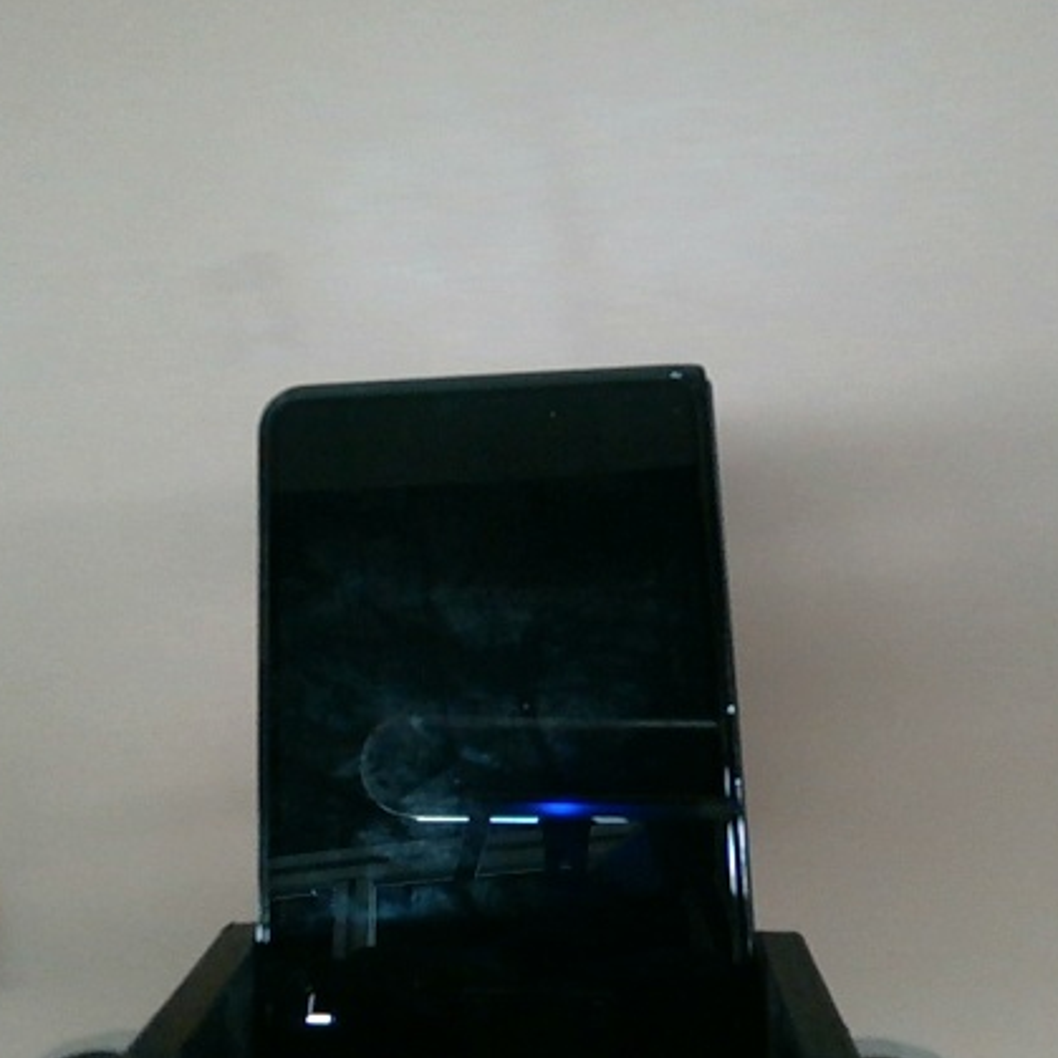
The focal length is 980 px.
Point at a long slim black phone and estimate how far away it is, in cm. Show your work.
Location: (498, 698)
Edge pixels: (261, 779), (741, 776)
Size in the image = sqrt((741 - 261)^2 + (779 - 776)^2) = 480 px
True size: about 6.7 cm
Distance = focal length * true size / size in the image = 980 * 6.7 / 480 = 13.7 cm
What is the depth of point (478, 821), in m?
0.14
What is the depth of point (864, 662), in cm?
30.2
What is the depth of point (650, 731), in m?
0.14
